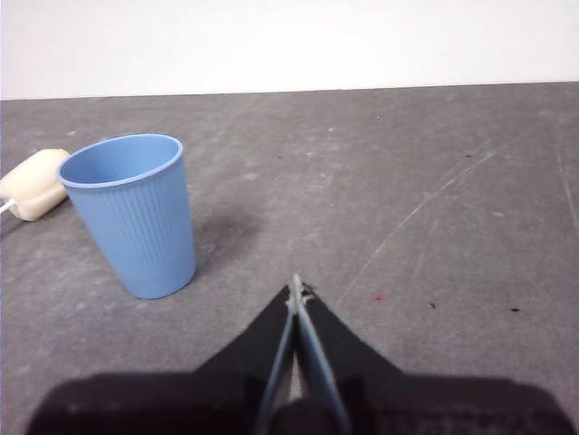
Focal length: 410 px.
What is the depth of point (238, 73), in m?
0.734
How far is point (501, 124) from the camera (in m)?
0.523
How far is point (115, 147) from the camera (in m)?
0.319
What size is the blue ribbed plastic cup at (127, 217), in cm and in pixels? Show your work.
Real size: about 12.5 cm
Edge pixels: (117, 136), (137, 296)
Apparent size = sqrt((137 - 117)^2 + (296 - 136)^2) = 161 px
